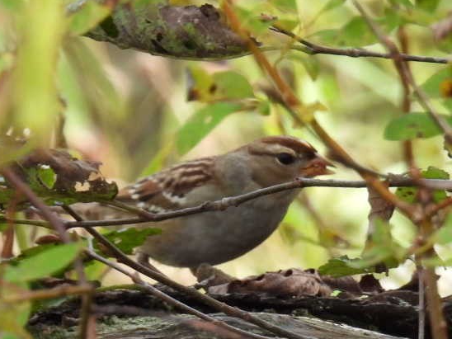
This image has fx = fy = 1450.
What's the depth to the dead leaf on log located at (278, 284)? Close to 64.5 cm.
